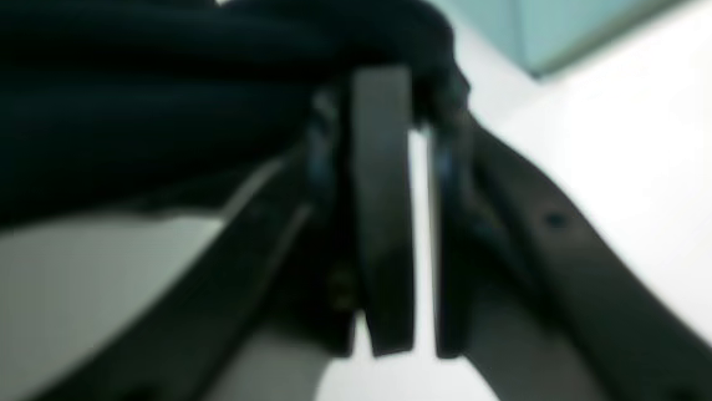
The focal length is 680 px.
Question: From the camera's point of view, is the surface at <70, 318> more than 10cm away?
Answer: yes

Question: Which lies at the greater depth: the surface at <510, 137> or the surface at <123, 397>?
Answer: the surface at <510, 137>

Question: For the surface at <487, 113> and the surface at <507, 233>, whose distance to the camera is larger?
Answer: the surface at <487, 113>

